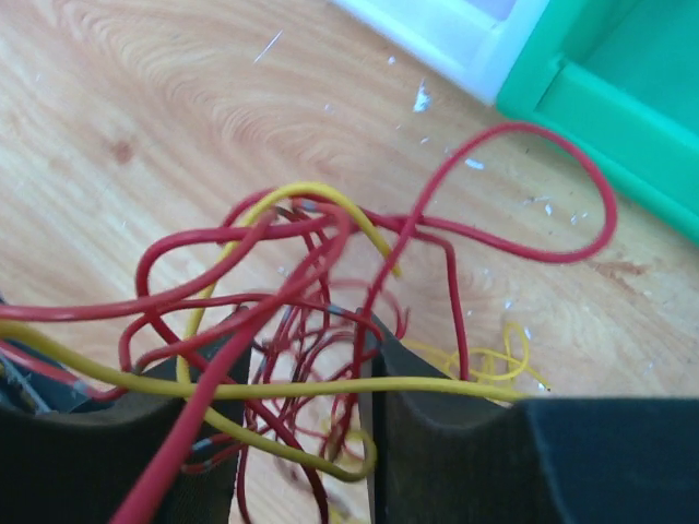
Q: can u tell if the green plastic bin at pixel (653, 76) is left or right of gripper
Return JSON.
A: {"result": "right"}
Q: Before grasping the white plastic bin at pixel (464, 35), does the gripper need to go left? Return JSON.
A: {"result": false}
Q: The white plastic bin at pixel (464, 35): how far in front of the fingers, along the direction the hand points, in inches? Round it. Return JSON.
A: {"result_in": 4}
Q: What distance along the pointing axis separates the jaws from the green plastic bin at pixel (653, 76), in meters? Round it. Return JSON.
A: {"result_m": 0.11}
